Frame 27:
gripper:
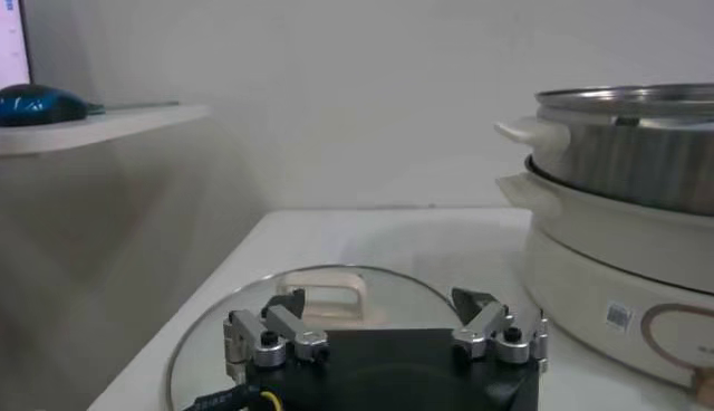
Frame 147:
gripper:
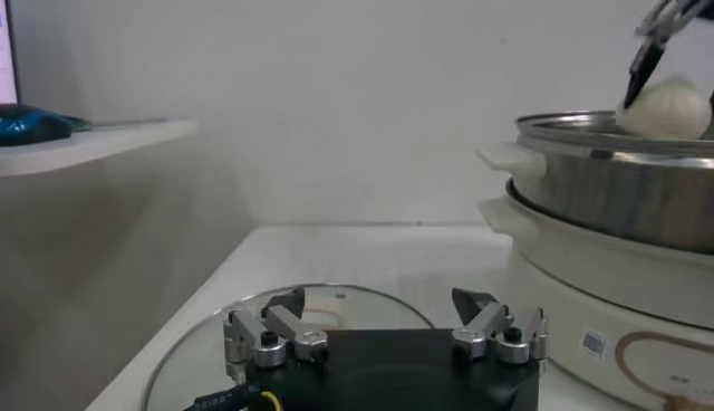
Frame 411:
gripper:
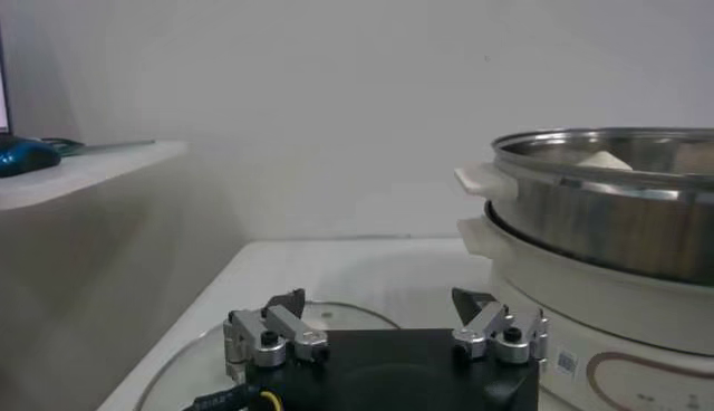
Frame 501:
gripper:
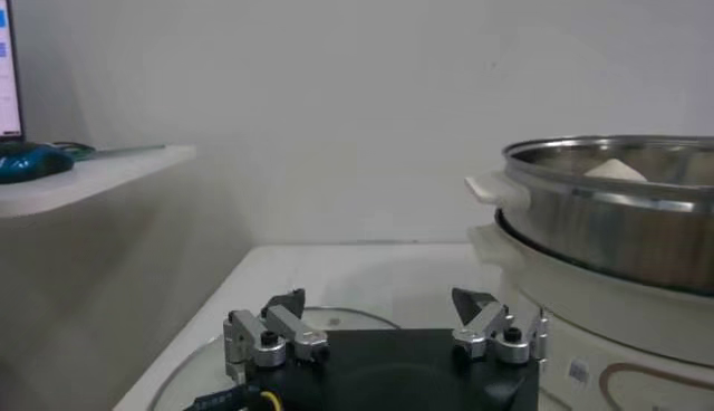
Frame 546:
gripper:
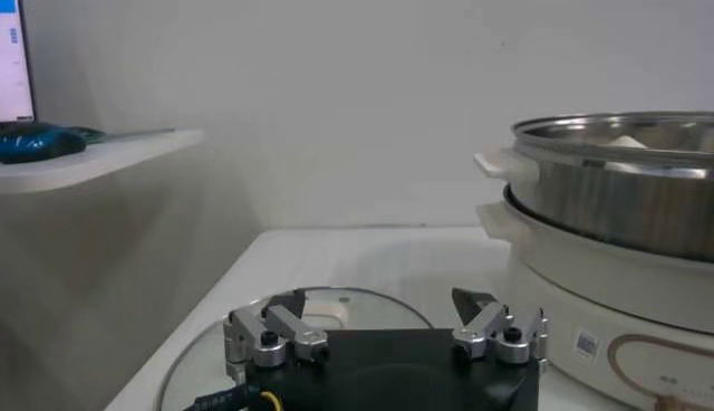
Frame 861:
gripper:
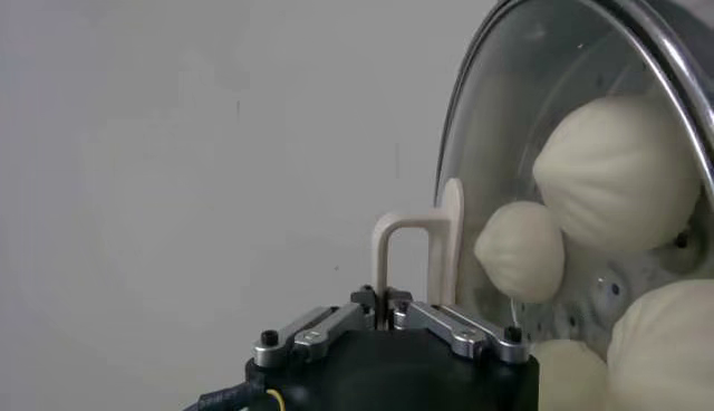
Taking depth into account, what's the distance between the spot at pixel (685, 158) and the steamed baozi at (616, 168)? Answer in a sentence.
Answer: I get 0.03 metres.
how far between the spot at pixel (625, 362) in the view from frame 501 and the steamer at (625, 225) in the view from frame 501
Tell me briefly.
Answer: Close to 0.11 metres.
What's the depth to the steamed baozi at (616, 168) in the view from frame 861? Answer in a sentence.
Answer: The steamed baozi at (616, 168) in the view from frame 861 sits about 0.16 metres away.
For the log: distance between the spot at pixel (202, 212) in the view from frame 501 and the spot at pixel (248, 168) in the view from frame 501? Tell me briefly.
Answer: Around 0.14 metres, point to point.
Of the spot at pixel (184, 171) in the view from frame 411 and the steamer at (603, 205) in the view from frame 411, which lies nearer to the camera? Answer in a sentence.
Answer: Pretty sure it's the steamer at (603, 205) in the view from frame 411.
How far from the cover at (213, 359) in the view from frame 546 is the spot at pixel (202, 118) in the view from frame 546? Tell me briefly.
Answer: About 0.47 metres apart.
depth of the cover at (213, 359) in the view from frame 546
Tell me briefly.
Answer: Maybe 0.39 metres.
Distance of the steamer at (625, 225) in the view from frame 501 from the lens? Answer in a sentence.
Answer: Its depth is about 0.25 metres.
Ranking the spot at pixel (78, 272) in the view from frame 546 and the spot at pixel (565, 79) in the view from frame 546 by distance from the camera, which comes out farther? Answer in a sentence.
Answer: The spot at pixel (78, 272) in the view from frame 546 is more distant.
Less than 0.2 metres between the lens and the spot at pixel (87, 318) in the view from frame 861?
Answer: nope
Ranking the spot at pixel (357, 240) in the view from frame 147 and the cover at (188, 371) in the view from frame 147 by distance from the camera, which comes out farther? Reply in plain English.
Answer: The spot at pixel (357, 240) in the view from frame 147, by depth.
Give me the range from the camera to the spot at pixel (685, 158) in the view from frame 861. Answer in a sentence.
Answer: Its depth is about 0.16 metres.
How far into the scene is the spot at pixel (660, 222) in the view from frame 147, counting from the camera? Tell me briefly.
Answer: Maybe 0.24 metres.
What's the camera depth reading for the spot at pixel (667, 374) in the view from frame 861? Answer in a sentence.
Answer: I'd say 0.12 metres.
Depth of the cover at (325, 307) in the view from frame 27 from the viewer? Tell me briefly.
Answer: Approximately 0.36 metres.
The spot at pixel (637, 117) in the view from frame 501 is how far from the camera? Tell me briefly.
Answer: Estimated at 0.62 metres.
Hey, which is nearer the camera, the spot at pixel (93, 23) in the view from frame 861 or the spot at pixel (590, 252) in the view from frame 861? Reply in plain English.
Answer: Should be the spot at pixel (590, 252) in the view from frame 861.
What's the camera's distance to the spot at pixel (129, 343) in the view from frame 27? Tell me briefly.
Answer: 0.89 metres from the camera.
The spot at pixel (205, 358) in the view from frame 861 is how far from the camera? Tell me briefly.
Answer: Somewhere near 0.54 metres.
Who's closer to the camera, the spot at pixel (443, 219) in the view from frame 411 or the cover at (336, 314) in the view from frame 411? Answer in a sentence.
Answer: The cover at (336, 314) in the view from frame 411 is the nearer one.
